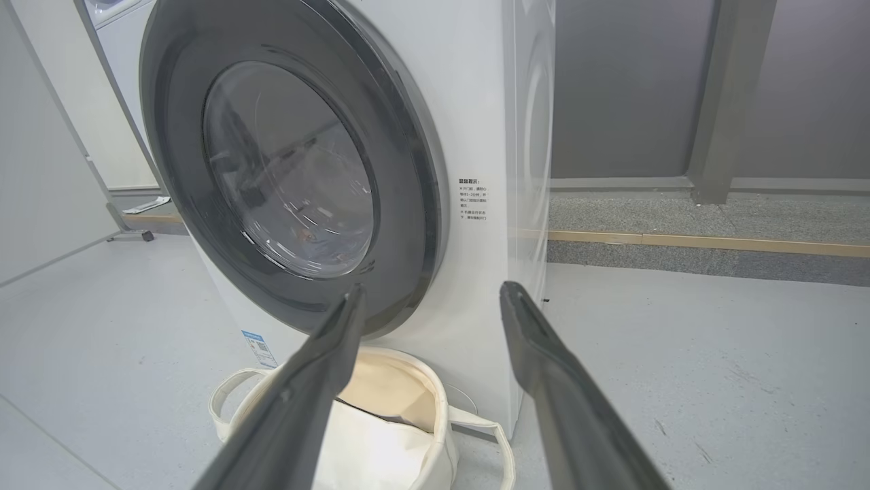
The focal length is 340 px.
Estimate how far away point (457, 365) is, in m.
0.517
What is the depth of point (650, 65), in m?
0.991
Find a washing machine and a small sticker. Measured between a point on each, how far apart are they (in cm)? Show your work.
Washing machine: at (349, 114), depth ≈ 35.1 cm
Small sticker: at (472, 189), depth ≈ 36.8 cm
Offset in the image plane ≈ 15.2 cm
Depth offset = 36.8 − 35.1 = 1.7 cm
Straight-line distance = √(offset in the image plane² + depth offset²) = √(15.2² + 1.7²) = 15.3 cm
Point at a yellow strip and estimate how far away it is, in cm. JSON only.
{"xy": [671, 240], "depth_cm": 93.6}
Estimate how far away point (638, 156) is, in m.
1.133
